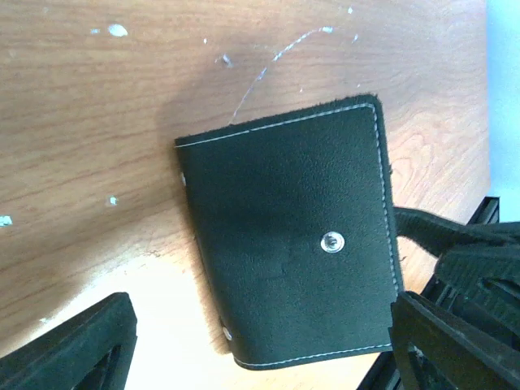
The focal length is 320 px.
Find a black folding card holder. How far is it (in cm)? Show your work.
Pixel: (289, 191)
Edge pixels: (202, 260), (394, 218)
Size in the image = √((394 − 202)² + (260 − 218)²) = 197 px
True size ≈ 7.8 cm
Depth = focal length × true size ÷ size in the image = 320 × 7.8 ÷ 197 = 12.7 cm
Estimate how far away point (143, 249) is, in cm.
12.1
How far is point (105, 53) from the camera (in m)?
0.108
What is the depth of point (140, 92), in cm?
11.8
